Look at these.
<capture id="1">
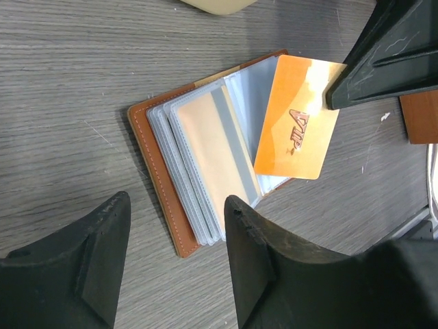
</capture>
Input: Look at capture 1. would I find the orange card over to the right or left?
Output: right
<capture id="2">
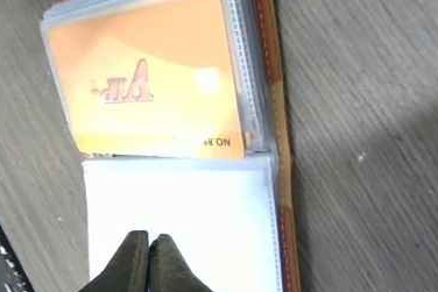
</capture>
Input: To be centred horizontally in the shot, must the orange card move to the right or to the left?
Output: right
